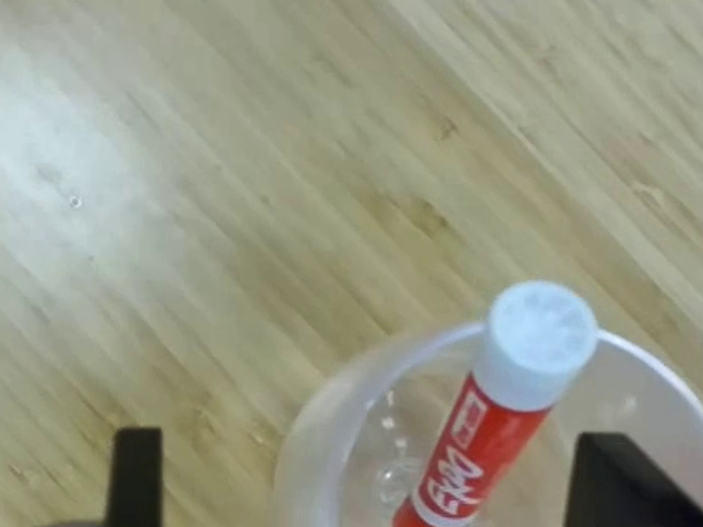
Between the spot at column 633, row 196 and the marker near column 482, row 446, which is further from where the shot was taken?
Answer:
the spot at column 633, row 196
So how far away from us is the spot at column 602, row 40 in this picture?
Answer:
36.6 centimetres
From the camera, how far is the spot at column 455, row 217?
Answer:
34.9 centimetres
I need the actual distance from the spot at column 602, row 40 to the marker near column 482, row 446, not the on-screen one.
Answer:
19.8 centimetres
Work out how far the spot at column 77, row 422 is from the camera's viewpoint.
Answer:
31.8 centimetres
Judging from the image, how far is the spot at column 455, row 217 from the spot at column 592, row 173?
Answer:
4.7 centimetres
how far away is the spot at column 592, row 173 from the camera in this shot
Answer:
35.9 centimetres
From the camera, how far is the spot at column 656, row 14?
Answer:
37.1 centimetres
